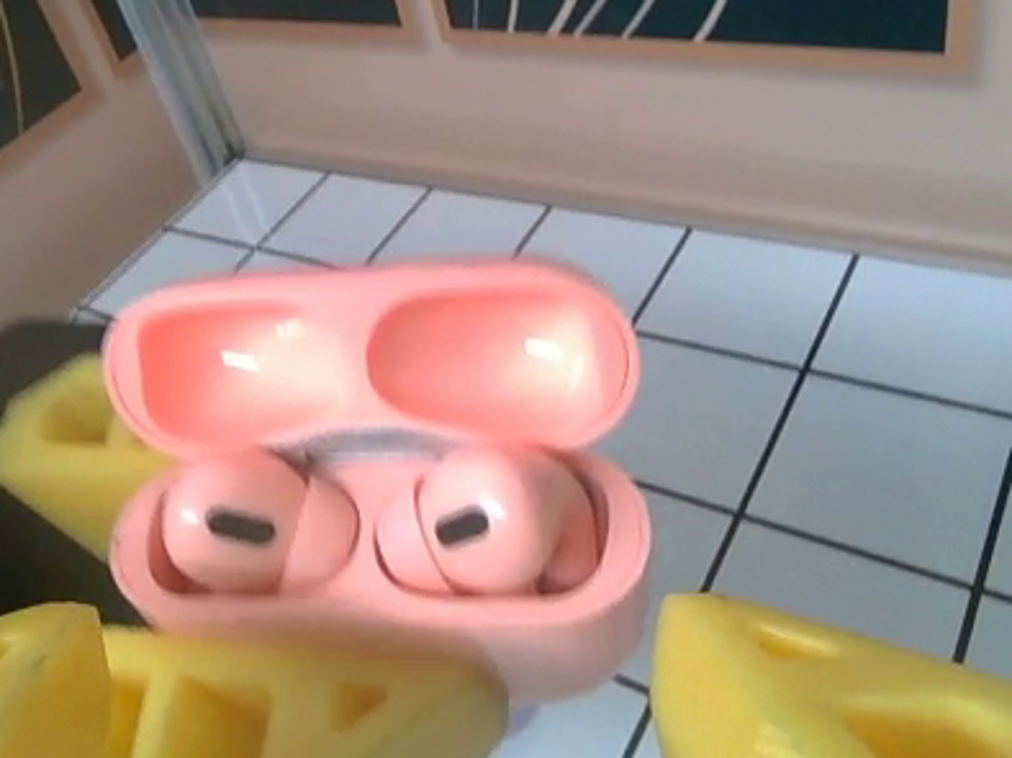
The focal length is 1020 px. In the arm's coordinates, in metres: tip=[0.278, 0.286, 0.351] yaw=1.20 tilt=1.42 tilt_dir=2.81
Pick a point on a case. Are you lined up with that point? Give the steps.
Case: at (383, 617)
Spot straight below the gripper: (422, 742)
Gap right in the picture ≈ -0.002 m
Gap up in the picture ≈ 0.011 m
Picture right, in the arm's axes = (cos(yaw), sin(yaw)) = (cos(1.20), sin(1.20)) = (0.362, 0.932)
Picture up, in the arm's axes = (-sin(yaw), cos(yaw)) = (-0.932, 0.362)
Move = gap right · picture right + gap up · picture up = -0.002 · (0.362, 0.932) + 0.011 · (-0.932, 0.362) = (-0.011, 0.002) m
Target = tip + move = (0.278, 0.286) + (-0.011, 0.002) = (0.267, 0.288) m
Length of the move = √((-0.011)² + 0.002²) = 0.011 m
Lined up (within 0.02 m)? 0.011 < 0.02, so yes
